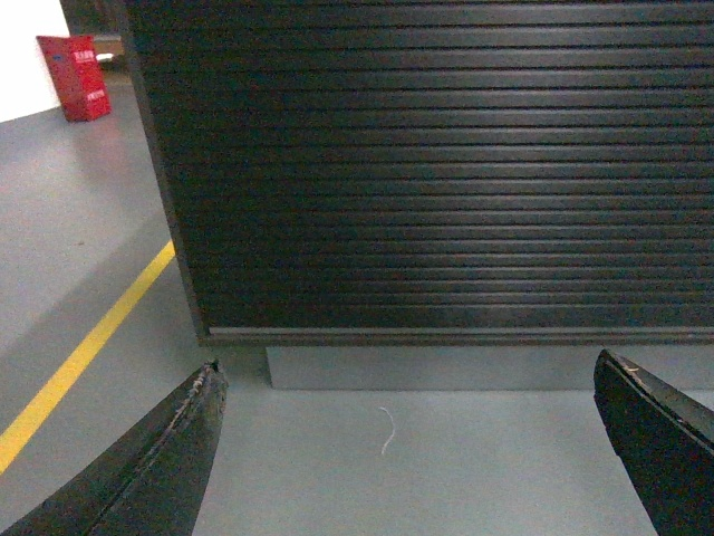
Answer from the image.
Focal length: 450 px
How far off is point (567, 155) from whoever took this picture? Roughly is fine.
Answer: approximately 58 cm
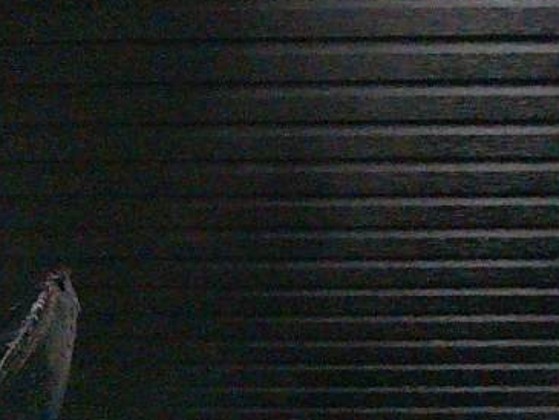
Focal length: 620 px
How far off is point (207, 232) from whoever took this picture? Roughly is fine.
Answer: approximately 35 cm
